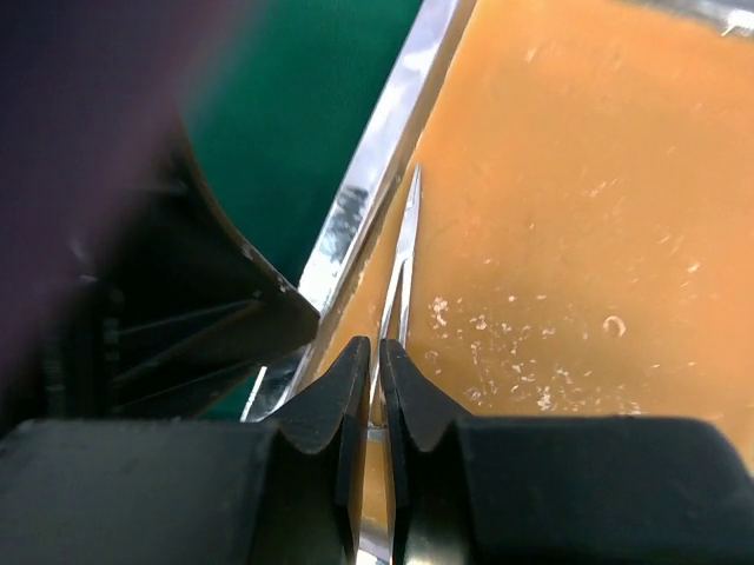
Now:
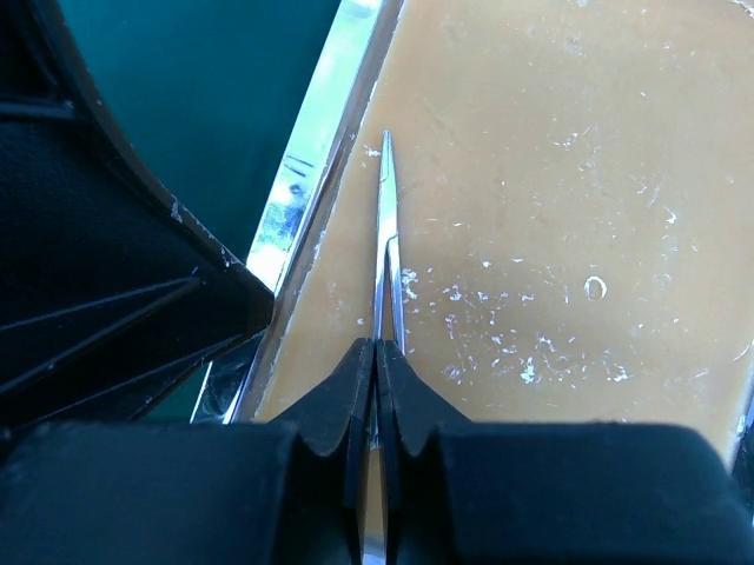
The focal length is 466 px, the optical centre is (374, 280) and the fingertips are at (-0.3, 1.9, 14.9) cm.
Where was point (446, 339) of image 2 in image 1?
[470, 364]
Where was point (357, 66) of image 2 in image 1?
[406, 118]
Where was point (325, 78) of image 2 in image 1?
[378, 128]
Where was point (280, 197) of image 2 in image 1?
[332, 230]
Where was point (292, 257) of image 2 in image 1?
[339, 281]
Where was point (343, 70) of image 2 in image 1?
[393, 121]
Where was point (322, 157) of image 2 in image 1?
[370, 196]
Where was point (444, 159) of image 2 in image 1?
[479, 202]
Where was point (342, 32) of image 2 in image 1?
[393, 91]
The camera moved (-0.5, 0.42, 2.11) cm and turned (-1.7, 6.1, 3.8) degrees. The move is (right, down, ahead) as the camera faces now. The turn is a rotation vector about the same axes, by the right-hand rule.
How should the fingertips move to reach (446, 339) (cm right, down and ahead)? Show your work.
Match in image 1: (470, 364)
Lens distortion: small
With the camera's turn undone = (470, 364) rotated by (1.7, -6.1, -3.8) degrees = (424, 344)
Parallax in x = 424 - 446 = -22 px
Pixels from centre = 424 - 374 = 50 px
Depth = (focal length × move right - pixels from centre × move ahead) / parallax = (466 × (-0.5) - 50 × 2.11) / (-22) = (-233 - 105.5) / (-22) = -338.5 / (-22) = 15.4 cm
Right of the camera = (x - centre x) × depth / focal length = (446 - 374) × 15.4 / 466 = 2.4 cm
Down from the camera = (y - centre y) × depth / focal length = (339 - 280) × 15.4 / 466 = 1.9 cm
Offset = (right, down, depth) - fingertips = (2.4, 1.9, 15.4) - (-0.3, 1.9, 14.9) = (2.7, 0.0, 0.5) cm
Between the fingers? maybe
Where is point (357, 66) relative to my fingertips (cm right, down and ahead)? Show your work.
Match in image 1: (406, 118)
Lens distortion: small
With the camera's turn undone = (406, 118) rotated by (1.7, -6.1, -3.8) degrees = (345, 102)
Parallax in y = 102 - 66 = 36 px
Pixels from centre = 102 - 280 = -178 px
Depth = (focal length × move down - pixels from centre × move ahead) / parallax = (466 × 0.42 - (-178) × 2.11) / 36 = (195.72 - (-375.58)) / 36 = 571.3 / 36 = 15.9 cm
Right of the camera = (x - centre x) × depth / focal length = (357 - 374) × 15.9 / 466 = -0.6 cm
Down from the camera = (y - centre y) × depth / focal length = (66 - 280) × 15.9 / 466 = -7.3 cm
Offset = (right, down, depth) - fingertips = (-0.6, -7.3, 15.9) - (-0.3, 1.9, 14.9) = (-0.3, -9.2, 1.0) cm
Between the fingers? no
